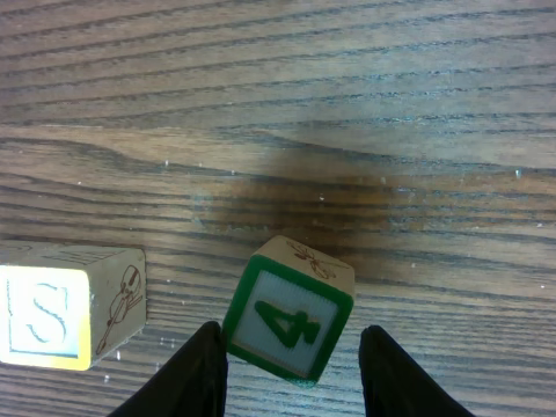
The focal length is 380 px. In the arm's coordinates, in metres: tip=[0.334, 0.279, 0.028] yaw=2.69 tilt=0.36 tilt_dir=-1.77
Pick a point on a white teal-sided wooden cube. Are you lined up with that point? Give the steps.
White teal-sided wooden cube: pixel (294, 295)
Spot straight below the gripper: (301, 344)
Offset right in the image ≈ -0.002 m
Offset up in the image ≈ 0.013 m
Image right, in the arm's axes = (cos(yaw), sin(yaw)) = (cos(2.69), sin(2.69)) = (-0.900, 0.436)
Image up, in the arm's axes = (-sin(yaw), cos(yaw)) = (-0.436, -0.900)
Move = offset right · image right + offset up · image up = -0.002 · (-0.900, 0.436) + 0.013 · (-0.436, -0.900) = (-0.004, -0.013) m
New position = tip + move = (0.334, 0.279) + (-0.004, -0.013) = (0.330, 0.266) m
Length of the move = √((-0.004)² + (-0.013)²) = 0.014 m
Lined up (within 0.02 m)? 0.014 < 0.02, so yes
